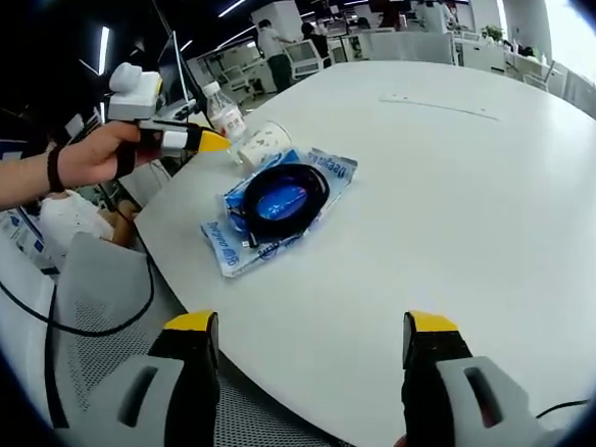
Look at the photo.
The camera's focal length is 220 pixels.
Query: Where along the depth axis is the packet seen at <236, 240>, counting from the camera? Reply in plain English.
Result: 26.4 centimeters, roughly.
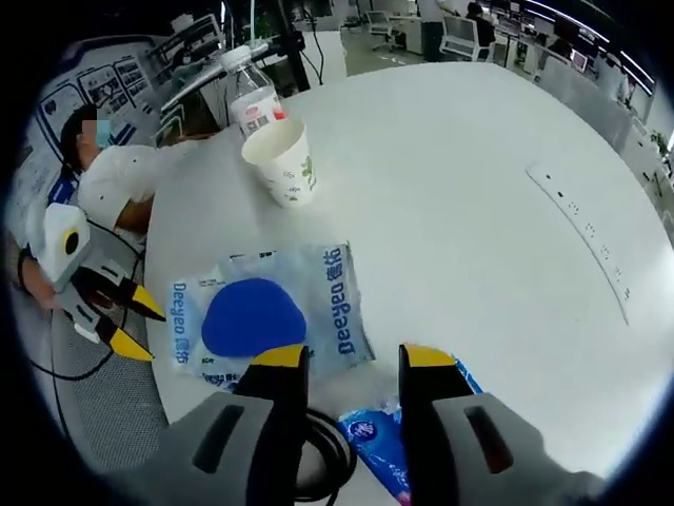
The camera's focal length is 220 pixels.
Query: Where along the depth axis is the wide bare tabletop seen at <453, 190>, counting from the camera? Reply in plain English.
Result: 22.5 centimeters, roughly.
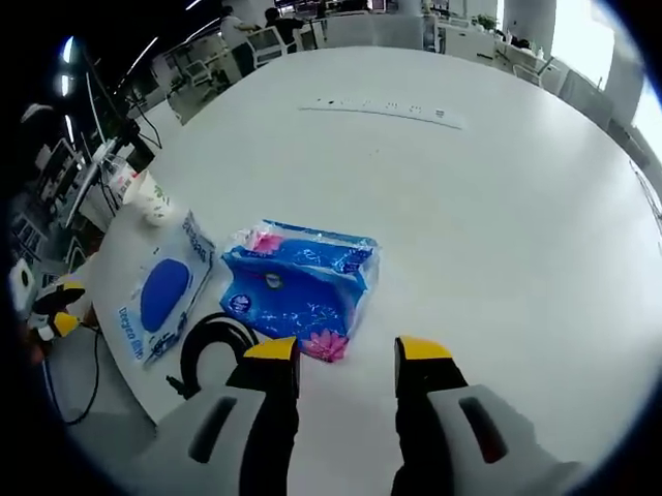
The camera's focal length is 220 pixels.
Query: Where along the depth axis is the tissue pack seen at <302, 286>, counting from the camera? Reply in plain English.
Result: 17.6 centimeters, roughly.
